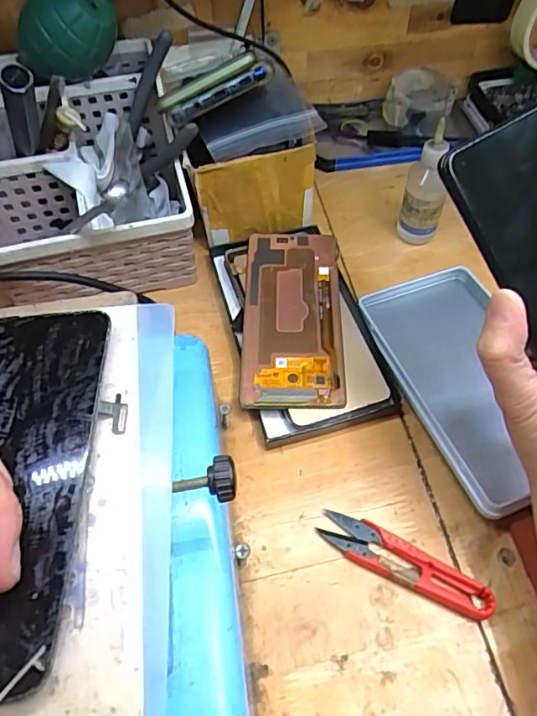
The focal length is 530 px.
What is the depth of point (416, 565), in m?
0.300
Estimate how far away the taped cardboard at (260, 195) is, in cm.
42.3
